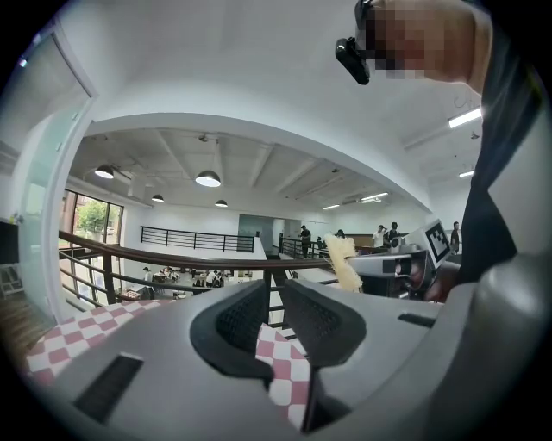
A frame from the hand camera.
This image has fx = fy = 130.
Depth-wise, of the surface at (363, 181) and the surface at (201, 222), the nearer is the surface at (363, 181).
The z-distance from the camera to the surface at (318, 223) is 6.82 m.
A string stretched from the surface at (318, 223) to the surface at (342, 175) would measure 3.25 m.
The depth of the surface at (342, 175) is 4.13 m.
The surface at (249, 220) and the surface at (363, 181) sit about 5.36 m from each other.
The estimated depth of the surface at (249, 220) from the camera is 6.51 m.
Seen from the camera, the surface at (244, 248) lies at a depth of 6.36 m.
